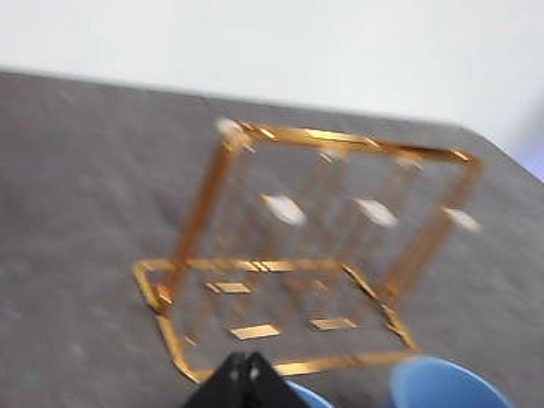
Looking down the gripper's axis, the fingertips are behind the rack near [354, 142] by 369 mm.
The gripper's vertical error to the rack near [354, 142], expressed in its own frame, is 35 mm down.
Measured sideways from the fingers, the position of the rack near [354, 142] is 80 mm right.
